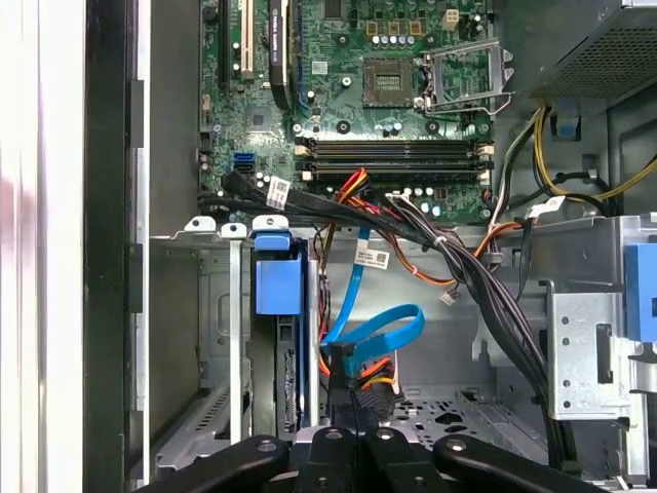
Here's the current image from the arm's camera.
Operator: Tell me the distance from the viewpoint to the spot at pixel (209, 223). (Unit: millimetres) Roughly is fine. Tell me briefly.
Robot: The camera is 195 mm from the spot at pixel (209, 223).
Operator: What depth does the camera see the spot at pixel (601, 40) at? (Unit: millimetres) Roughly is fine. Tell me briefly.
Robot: It's 233 mm away.
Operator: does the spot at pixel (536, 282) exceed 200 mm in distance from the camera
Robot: Yes.
